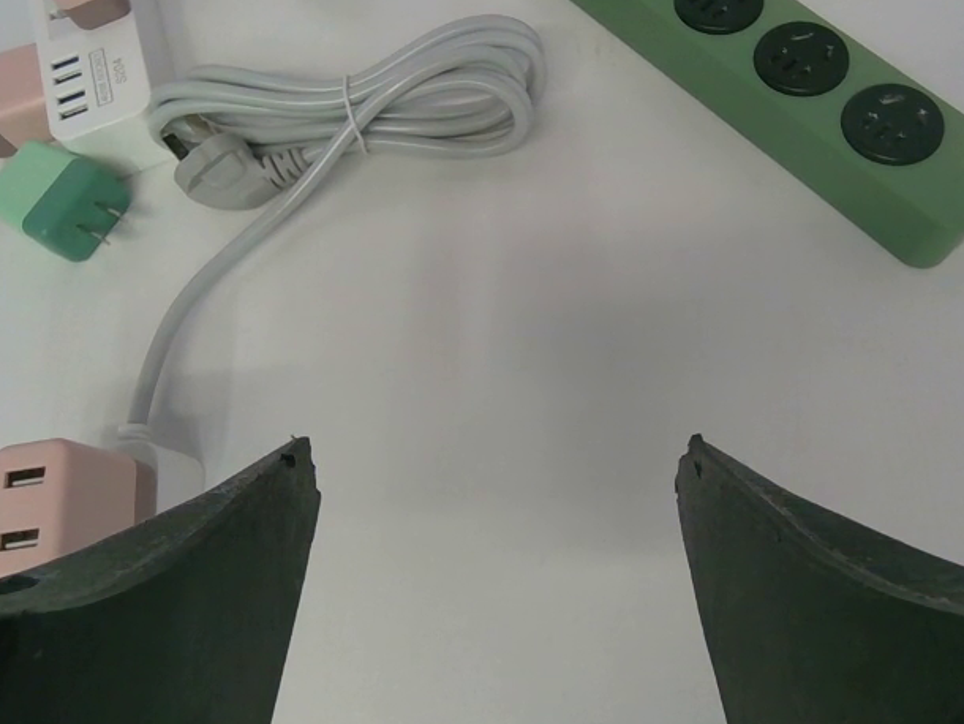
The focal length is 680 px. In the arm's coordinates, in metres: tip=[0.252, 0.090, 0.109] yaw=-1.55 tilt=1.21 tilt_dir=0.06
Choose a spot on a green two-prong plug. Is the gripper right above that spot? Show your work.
Green two-prong plug: at (54, 193)
Going straight down, the gripper lands at: (531, 512)
Offset right in the image ≈ -0.203 m
Offset up in the image ≈ 0.135 m
Image right, in the arm's axes = (cos(yaw), sin(yaw)) = (cos(-1.55), sin(-1.55)) = (0.021, -1.000)
Image up, in the arm's axes = (-sin(yaw), cos(yaw)) = (1.000, 0.021)
Move = offset right · image right + offset up · image up = -0.203 · (0.021, -1.000) + 0.135 · (1.000, 0.021) = (0.131, 0.206) m
New position = tip + move = (0.252, 0.090) + (0.131, 0.206) = (0.383, 0.296) m
Distance to move = √(0.131² + 0.206²) = 0.244 m
Lined up (within 0.02 m)? 0.244 ≥ 0.02, so no
